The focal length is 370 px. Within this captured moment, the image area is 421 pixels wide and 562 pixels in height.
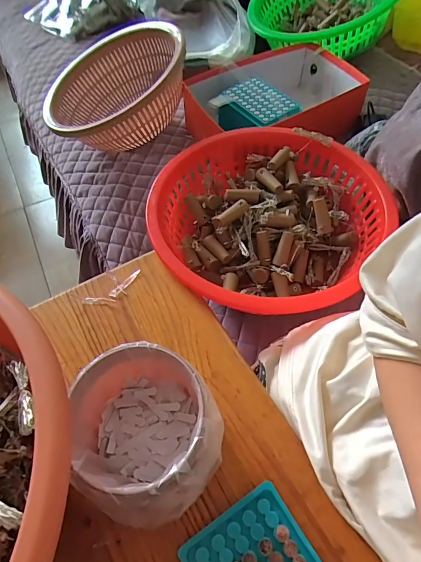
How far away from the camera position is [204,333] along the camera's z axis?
1.364 feet

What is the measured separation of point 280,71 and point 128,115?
14.38 inches

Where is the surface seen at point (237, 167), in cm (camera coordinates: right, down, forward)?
(4.6, -18.9, 61.2)

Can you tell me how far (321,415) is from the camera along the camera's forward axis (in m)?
0.35

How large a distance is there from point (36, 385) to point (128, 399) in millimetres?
133

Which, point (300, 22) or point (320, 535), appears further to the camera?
point (300, 22)

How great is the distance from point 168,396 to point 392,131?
0.49 meters

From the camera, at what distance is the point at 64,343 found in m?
0.42

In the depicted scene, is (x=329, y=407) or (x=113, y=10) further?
(x=113, y=10)

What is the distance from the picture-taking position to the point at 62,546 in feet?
1.00

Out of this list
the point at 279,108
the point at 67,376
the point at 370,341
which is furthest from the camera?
the point at 279,108

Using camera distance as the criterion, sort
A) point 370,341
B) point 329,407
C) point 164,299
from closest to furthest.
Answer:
point 370,341, point 329,407, point 164,299

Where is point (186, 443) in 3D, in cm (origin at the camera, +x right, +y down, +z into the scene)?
(-2.2, 15.2, 34.4)

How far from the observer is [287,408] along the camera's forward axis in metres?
0.37

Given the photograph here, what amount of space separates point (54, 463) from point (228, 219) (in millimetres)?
386

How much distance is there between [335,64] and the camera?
71.3 cm

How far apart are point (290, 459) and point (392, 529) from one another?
9.2cm

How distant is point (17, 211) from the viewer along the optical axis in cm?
131.5

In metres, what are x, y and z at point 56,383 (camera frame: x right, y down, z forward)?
(-0.106, 0.071, 0.253)

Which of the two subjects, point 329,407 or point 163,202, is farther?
point 163,202

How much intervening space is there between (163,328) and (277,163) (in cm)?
32.2

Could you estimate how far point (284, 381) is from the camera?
38.5cm

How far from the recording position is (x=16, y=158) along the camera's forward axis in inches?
54.95
